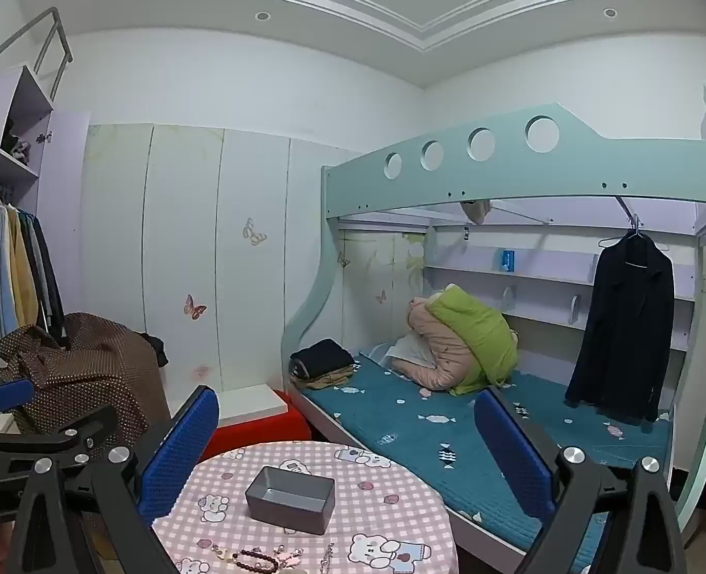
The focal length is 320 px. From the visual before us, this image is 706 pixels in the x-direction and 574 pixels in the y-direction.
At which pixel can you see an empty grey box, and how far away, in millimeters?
(289, 498), 504 millimeters

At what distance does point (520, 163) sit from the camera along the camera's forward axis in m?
0.816

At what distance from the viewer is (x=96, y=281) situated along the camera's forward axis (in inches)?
45.88

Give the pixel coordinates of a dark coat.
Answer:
[624,334]

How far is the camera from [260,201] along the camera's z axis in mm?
1623

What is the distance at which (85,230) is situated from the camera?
1104mm

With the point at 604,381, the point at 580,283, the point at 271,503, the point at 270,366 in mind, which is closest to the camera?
the point at 271,503

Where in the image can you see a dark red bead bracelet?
(256, 561)

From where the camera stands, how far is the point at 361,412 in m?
1.377

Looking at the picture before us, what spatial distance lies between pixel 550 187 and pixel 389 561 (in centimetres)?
95.5

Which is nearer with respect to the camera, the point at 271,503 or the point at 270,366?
the point at 271,503

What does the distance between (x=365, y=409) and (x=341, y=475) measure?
834 mm

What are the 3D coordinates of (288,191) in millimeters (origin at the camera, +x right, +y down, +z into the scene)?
(-358, -539, 1708)

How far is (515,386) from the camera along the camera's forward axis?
155.5cm

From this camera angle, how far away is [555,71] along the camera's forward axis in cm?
133.7

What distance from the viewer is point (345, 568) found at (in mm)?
344

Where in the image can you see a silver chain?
(324, 572)

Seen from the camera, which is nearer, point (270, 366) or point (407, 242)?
point (270, 366)

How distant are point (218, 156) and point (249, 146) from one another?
18.6cm

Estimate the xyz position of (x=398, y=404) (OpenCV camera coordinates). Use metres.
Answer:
(0.219, 0.565, 1.442)

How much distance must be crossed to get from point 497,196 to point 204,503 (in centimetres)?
112.1
